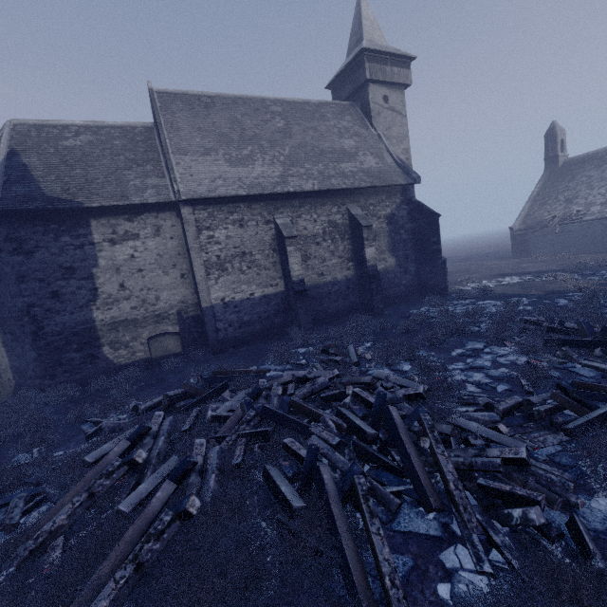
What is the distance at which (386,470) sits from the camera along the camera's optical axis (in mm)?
4844

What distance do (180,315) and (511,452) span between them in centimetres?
1296

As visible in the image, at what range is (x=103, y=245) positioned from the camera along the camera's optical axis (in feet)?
40.6

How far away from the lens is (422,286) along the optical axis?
18.8m

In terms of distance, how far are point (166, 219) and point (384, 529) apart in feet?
44.2

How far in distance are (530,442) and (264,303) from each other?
11536mm

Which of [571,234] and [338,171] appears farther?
[571,234]

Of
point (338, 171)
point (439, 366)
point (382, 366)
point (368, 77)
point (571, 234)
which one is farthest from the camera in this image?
point (571, 234)

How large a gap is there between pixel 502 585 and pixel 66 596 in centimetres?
475

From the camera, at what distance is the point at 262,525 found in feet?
13.7

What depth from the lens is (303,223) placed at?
50.5ft

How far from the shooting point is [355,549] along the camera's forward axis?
3527 mm

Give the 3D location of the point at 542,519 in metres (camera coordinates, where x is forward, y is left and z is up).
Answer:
(3.44, -2.70, -2.45)

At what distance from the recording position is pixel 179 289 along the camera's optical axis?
1379 centimetres

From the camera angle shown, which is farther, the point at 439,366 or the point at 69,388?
the point at 69,388

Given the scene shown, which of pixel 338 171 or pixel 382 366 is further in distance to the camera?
pixel 338 171

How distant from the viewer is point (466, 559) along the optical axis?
340cm

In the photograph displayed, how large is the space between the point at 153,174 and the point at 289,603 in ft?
49.6

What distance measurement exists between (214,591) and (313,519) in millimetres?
1293

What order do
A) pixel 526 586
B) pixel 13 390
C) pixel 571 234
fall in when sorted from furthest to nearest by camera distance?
pixel 571 234 > pixel 13 390 > pixel 526 586

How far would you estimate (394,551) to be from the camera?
371cm

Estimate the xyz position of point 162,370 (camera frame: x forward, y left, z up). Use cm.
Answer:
(1301, 604, -287)

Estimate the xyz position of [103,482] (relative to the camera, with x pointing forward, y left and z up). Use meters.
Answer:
(5.18, 3.41, -3.05)
